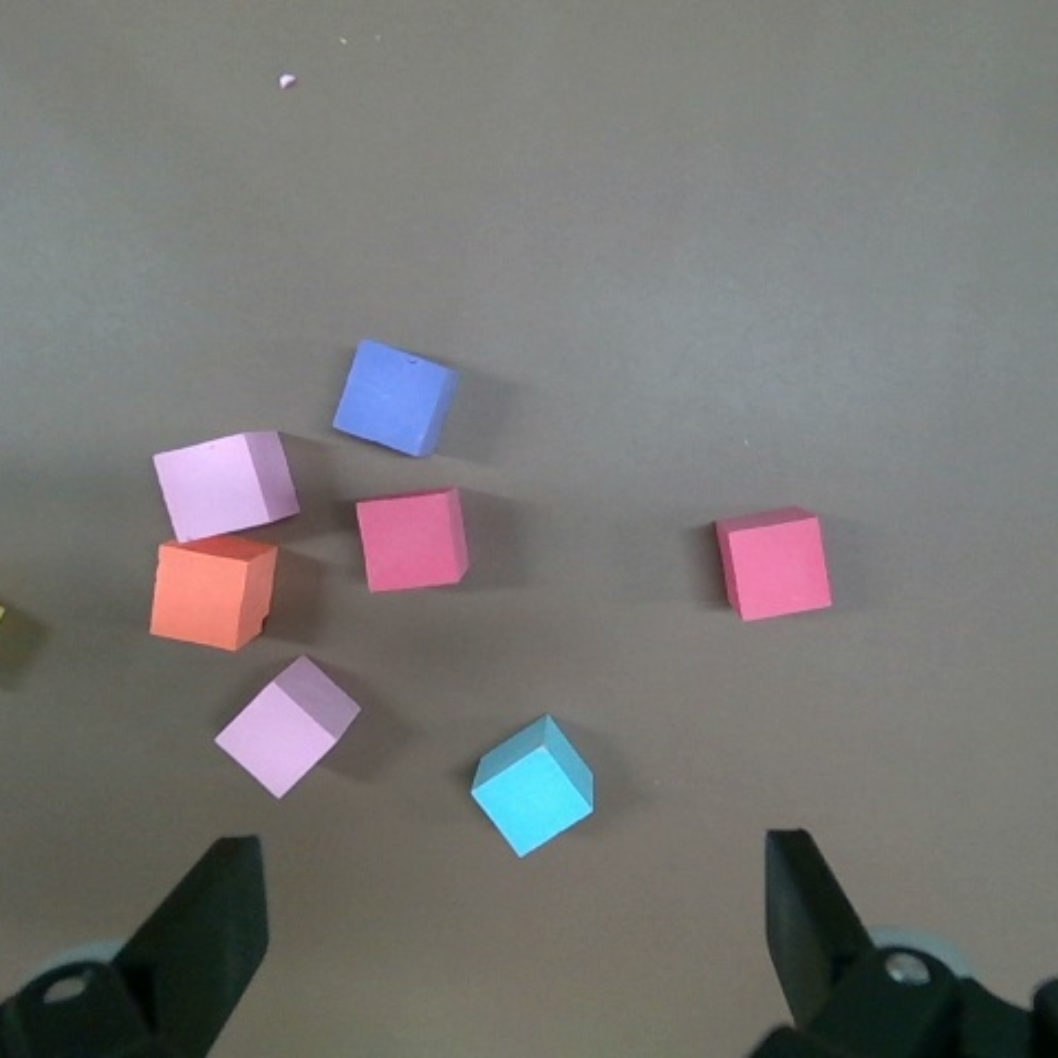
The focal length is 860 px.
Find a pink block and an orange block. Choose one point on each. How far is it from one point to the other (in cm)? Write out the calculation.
Pink block: pixel (300, 715), depth ≈ 56.4 cm
Orange block: pixel (212, 589), depth ≈ 55.7 cm
Gap in the image plane ≈ 10.0 cm
Depth gap = 56.4 - 55.7 = 0.7 cm
Total distance = √(gap in the image plane² + depth gap²) = √(10.0² + 0.7²) = 10.0 cm
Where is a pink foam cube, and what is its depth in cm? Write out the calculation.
Position in the image: (415, 534)
Opposite edges: (407, 494), (420, 587)
Span in the image = √((420 - 407)² + (587 - 494)²) = 94 px
True span ≈ 6.1 cm
Depth = focal length · true span / span in the image = 860 · 6.1 / 94 = 55.8 cm
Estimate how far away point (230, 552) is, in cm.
56.8
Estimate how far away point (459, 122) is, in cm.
56.9
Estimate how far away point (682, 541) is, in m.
0.608
